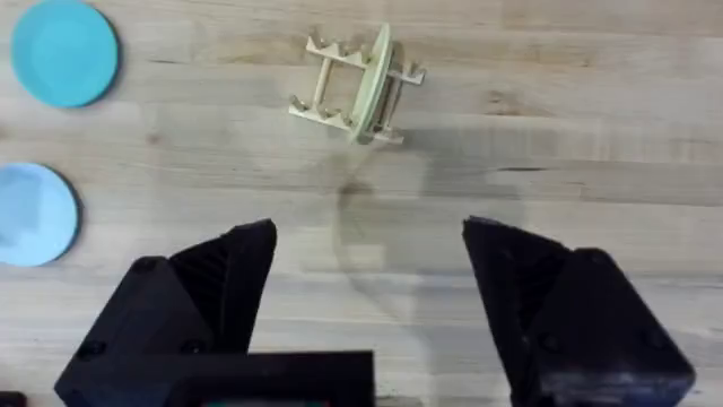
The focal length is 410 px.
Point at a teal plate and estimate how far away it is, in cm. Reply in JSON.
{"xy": [64, 51], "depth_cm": 44.5}
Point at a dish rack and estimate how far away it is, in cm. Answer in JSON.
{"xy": [328, 92], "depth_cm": 44.9}
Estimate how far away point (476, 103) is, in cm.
45.0
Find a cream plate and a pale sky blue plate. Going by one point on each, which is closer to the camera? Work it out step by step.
Cream plate: at (373, 78), depth: about 33.6 cm
Pale sky blue plate: at (33, 213), depth: about 45.6 cm
Depths: 33.6 < 45.6
Closer to the camera: cream plate
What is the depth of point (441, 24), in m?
0.445
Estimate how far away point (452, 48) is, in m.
0.447
